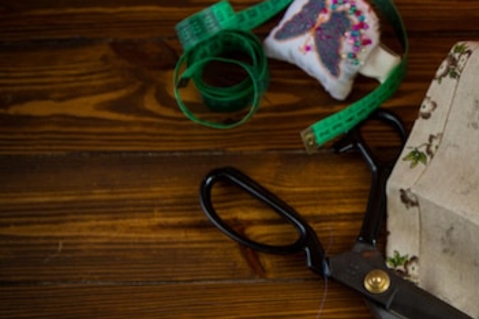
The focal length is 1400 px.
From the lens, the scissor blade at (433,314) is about 79 cm away.
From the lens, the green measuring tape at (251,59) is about 90 cm away.
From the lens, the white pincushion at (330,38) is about 87 cm away.
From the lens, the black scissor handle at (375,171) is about 84 cm away.
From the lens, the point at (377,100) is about 87 cm away.
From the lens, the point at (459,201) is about 83 cm away.
